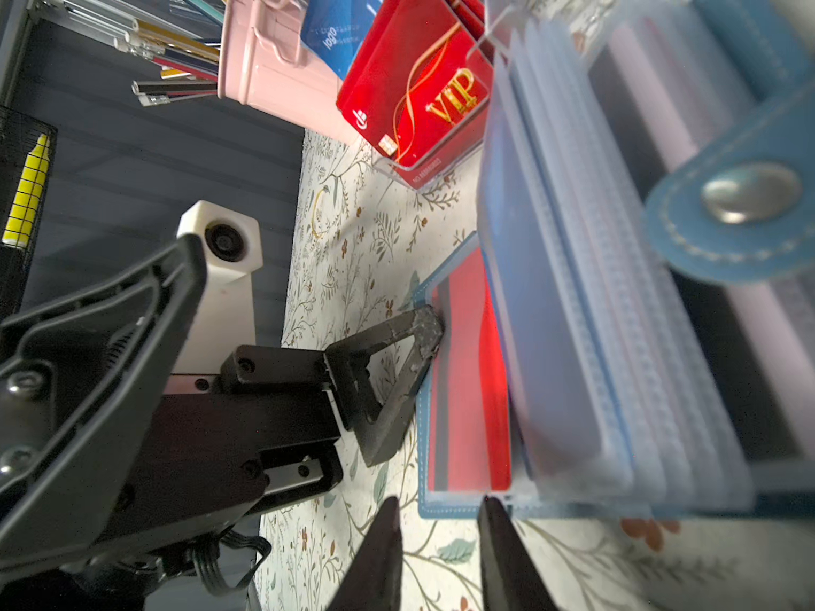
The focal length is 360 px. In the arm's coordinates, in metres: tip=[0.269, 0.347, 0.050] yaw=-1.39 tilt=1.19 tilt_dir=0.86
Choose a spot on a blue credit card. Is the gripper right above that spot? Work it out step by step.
Blue credit card: pixel (338, 21)
Where the gripper would land: (539, 505)
Gap right in the image: about -0.033 m
Gap up in the image: about 0.192 m
Image right, in the arm's axes = (cos(yaw), sin(yaw)) = (cos(-1.39), sin(-1.39)) = (0.180, -0.984)
Image up, in the arm's axes = (-sin(yaw), cos(yaw)) = (0.984, 0.180)
Move = gap right * image right + gap up * image up = -0.033 * (0.180, -0.984) + 0.192 * (0.984, 0.180) = (0.183, 0.067) m
Target = tip + move = (0.269, 0.347) + (0.183, 0.067) = (0.452, 0.414) m
Distance to move = sqrt(0.183^2 + 0.067^2) = 0.195 m
Lined up (within 0.02 m)? 0.195 >= 0.02, so no
